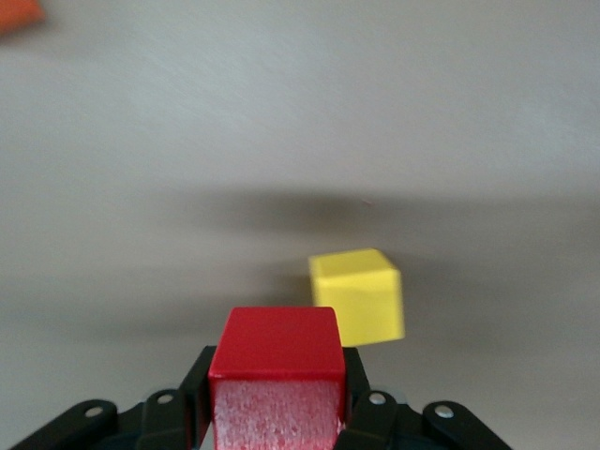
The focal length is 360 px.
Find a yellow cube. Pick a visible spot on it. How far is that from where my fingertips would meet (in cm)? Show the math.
Where the fingertips would meet: at (280, 366), depth ≈ 16.4 cm
Yellow cube: at (358, 295), depth ≈ 22.6 cm
Forward = object depth - fingertip depth = 22.6 - 16.4 = 6.2 cm
Right of the fingertips ≈ 4.5 cm
Down from the fingertips ≈ -2.1 cm
Distance = sqrt(forward^2 + right^2 + down^2) = sqrt(6.2^2 + 4.5^2 + (-2.1)^2) = 7.9 cm
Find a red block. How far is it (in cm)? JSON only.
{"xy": [274, 360], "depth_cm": 13.5}
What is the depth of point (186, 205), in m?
0.256
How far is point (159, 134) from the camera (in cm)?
24.3
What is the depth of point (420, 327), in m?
0.292
